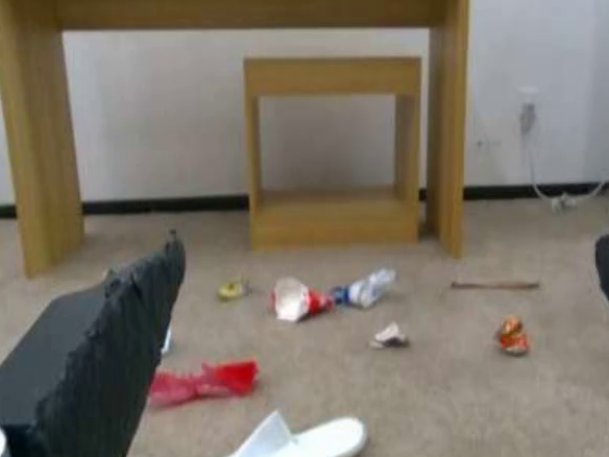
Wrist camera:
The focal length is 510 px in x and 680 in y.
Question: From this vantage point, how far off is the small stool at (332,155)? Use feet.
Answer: 7.1 ft

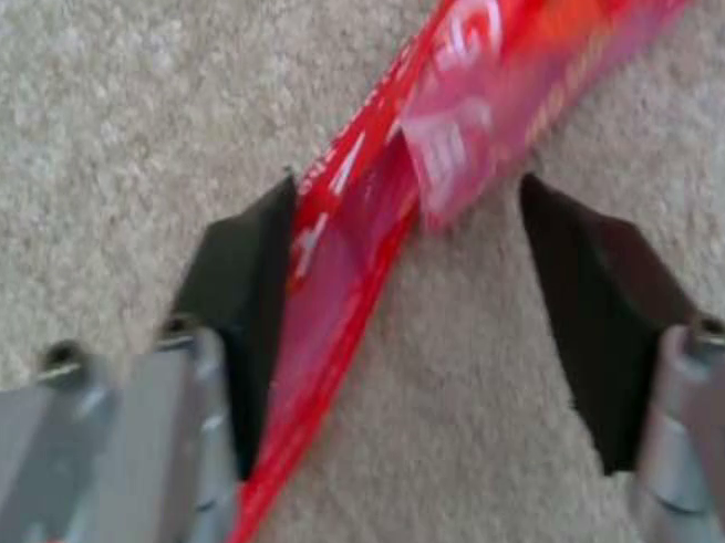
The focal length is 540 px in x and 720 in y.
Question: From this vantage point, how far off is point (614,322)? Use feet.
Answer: 0.3 ft

